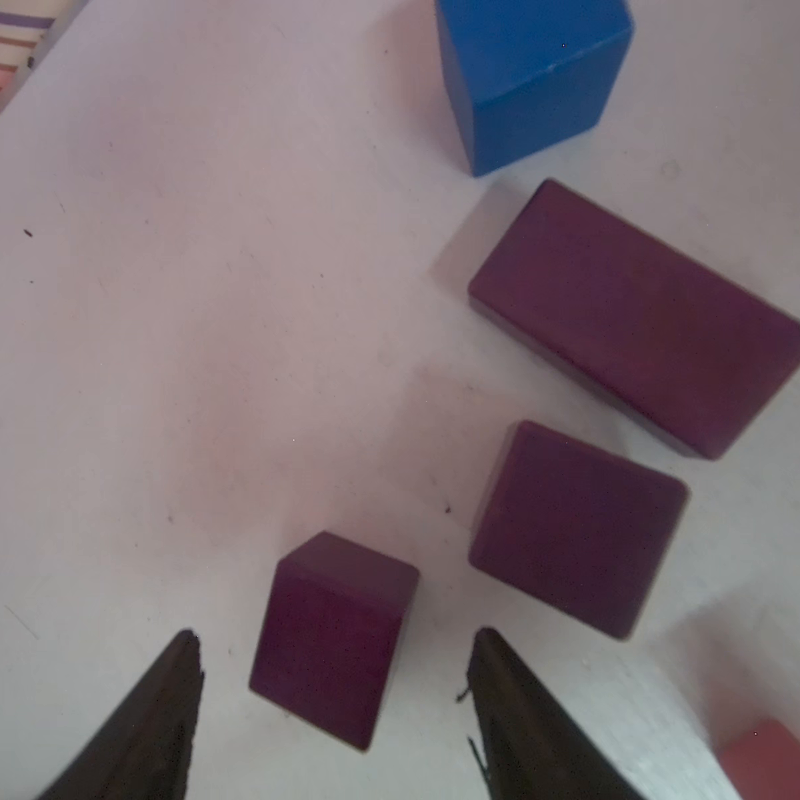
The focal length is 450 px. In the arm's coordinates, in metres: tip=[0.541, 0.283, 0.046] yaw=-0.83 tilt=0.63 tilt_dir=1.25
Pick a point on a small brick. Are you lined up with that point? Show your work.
Small brick: pixel (331, 665)
Going straight down, the gripper lands at: (343, 645)
Gap right in the image ≈ -0.003 m
Gap up in the image ≈ -0.005 m
Image right, in the arm's axes = (cos(yaw), sin(yaw)) = (cos(-0.83), sin(-0.83)) = (0.675, -0.738)
Image up, in the arm's axes = (-sin(yaw), cos(yaw)) = (0.738, 0.675)
Move = gap right * image right + gap up * image up = -0.003 * (0.675, -0.738) + (-0.005) * (0.738, 0.675) = (-0.006, -0.001) m
Goal = tip + move = (0.541, 0.283) + (-0.006, -0.001) = (0.535, 0.282) m
Distance to move = sqrt((-0.006)^2 + (-0.001)^2) = 0.006 m
Lined up (within 0.02 m)? 0.006 < 0.02, so yes
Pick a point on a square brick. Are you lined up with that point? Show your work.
Square brick: pixel (579, 531)
Going straight down, the gripper lands at: (343, 645)
Gap right in the image ≈ 0.047 m
Gap up in the image ≈ 0.026 m
Image right, in the arm's axes = (cos(yaw), sin(yaw)) = (cos(-0.83), sin(-0.83)) = (0.675, -0.738)
Image up, in the arm's axes = (-sin(yaw), cos(yaw)) = (0.738, 0.675)
Move = gap right * image right + gap up * image up = 0.047 * (0.675, -0.738) + 0.026 * (0.738, 0.675) = (0.051, -0.017) m
Goal = tip + move = (0.541, 0.283) + (0.051, -0.017) = (0.592, 0.266) m
Distance to move = sqrt(0.051^2 + (-0.017)^2) = 0.054 m
Lined up (within 0.02 m)? 0.054 >= 0.02, so no
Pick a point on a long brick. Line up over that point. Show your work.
Long brick: pixel (641, 314)
Going straight down, the gripper lands at: (343, 645)
Gap right in the image ≈ 0.063 m
Gap up in the image ≈ 0.067 m
Image right, in the arm's axes = (cos(yaw), sin(yaw)) = (cos(-0.83), sin(-0.83)) = (0.675, -0.738)
Image up, in the arm's axes = (-sin(yaw), cos(yaw)) = (0.738, 0.675)
Move = gap right * image right + gap up * image up = 0.063 * (0.675, -0.738) + 0.067 * (0.738, 0.675) = (0.092, -0.001) m
Goal = tip + move = (0.541, 0.283) + (0.092, -0.001) = (0.633, 0.282) m
Distance to move = sqrt(0.092^2 + (-0.001)^2) = 0.092 m
Lined up before moving (within 0.02 m)? 0.092 >= 0.02, so no
